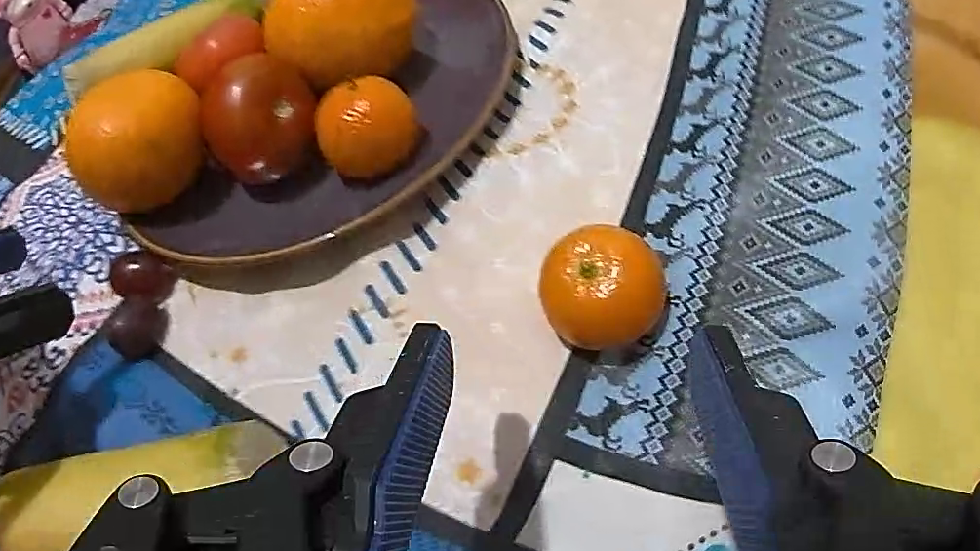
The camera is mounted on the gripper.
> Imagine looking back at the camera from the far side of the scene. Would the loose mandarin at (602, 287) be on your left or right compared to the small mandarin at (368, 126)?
left
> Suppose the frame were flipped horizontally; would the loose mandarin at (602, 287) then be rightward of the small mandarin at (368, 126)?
no
